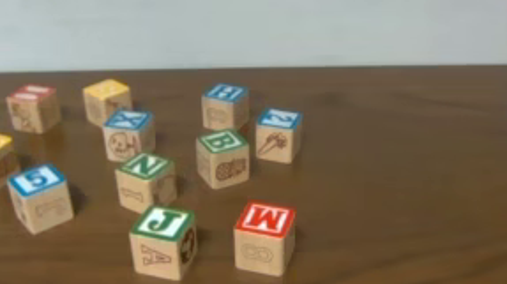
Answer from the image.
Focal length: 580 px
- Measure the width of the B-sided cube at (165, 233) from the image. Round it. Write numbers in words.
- four centimetres
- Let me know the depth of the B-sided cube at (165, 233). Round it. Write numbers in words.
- thirty-three centimetres
